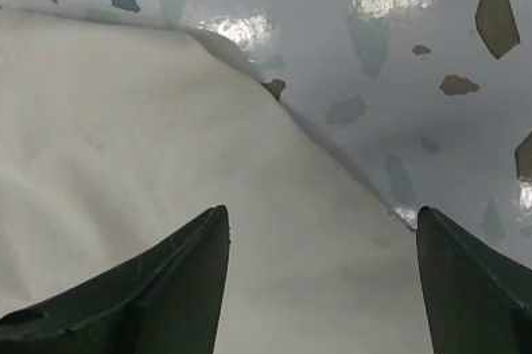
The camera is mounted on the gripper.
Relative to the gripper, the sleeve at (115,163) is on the left.
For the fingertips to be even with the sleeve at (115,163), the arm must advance 44 mm.
